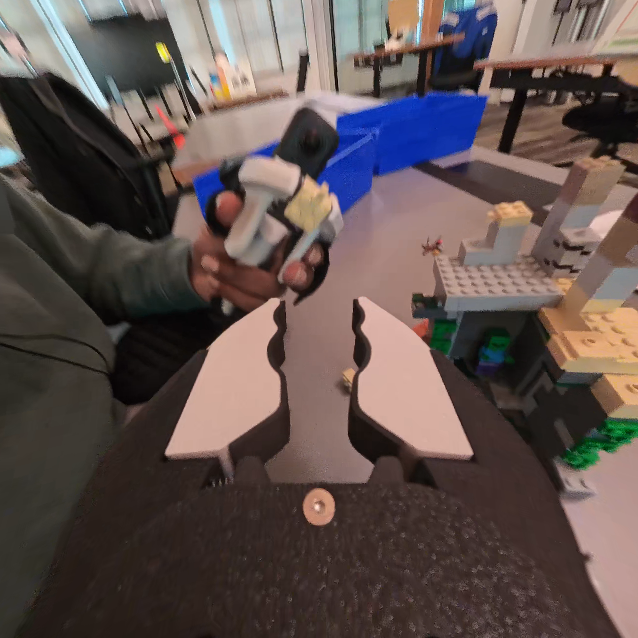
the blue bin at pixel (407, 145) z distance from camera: 59 centimetres
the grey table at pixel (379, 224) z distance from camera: 46 centimetres
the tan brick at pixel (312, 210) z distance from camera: 13 centimetres
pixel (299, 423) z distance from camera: 23 centimetres
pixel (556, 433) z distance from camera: 16 centimetres
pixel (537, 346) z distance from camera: 18 centimetres
